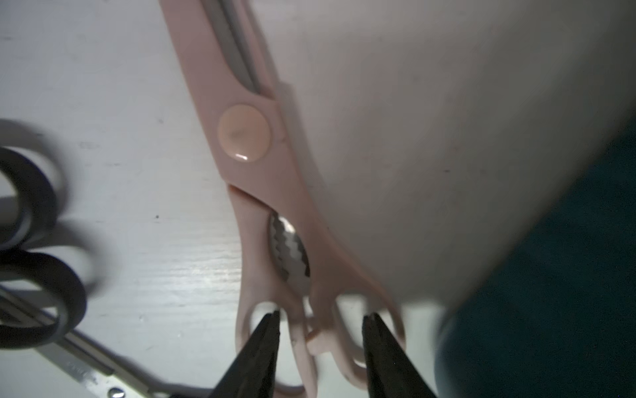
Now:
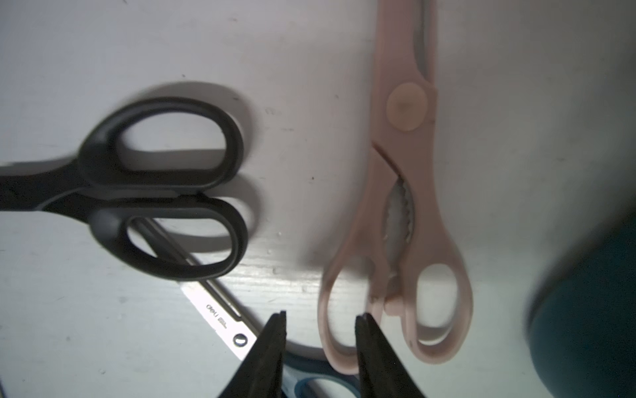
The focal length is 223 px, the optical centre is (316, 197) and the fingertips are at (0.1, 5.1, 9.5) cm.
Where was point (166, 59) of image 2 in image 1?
out of view
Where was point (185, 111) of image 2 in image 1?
out of view
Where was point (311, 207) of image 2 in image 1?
[166, 248]
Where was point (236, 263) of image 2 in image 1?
[79, 320]
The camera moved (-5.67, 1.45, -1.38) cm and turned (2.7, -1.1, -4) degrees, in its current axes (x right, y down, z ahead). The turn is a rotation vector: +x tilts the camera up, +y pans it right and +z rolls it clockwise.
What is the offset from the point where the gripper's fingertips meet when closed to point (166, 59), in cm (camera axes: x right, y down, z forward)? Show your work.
Same point in image 1: out of view, so can't triangulate
Depth ~ 8.6 cm
Right of the camera ~ -5.9 cm
Down from the camera ~ -5.0 cm
Offset = (right, down, depth) - fingertips = (-5.9, -5.0, 8.6) - (0.1, 5.1, 9.5) = (-6.0, -10.1, -0.9) cm
Would the fingertips close on that exact spot? no
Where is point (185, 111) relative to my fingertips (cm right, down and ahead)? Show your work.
Same point in image 1: out of view, so can't triangulate
Depth ~ 8.4 cm
Right of the camera ~ -5.0 cm
Down from the camera ~ -3.1 cm
Offset = (right, down, depth) - fingertips = (-5.0, -3.1, 8.4) - (0.1, 5.1, 9.5) = (-5.1, -8.2, -1.1) cm
Would the fingertips close on that exact spot? no
